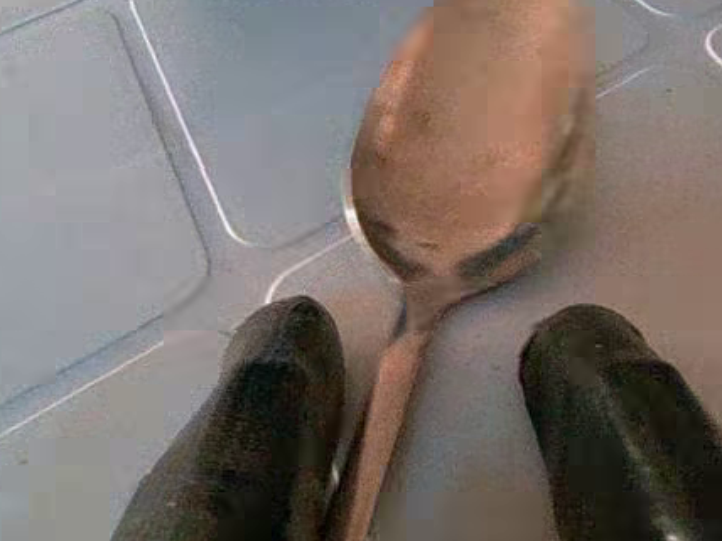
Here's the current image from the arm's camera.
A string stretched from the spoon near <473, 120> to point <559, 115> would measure 17 mm.
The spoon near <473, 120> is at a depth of 130 mm.
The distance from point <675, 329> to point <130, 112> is 115 mm.
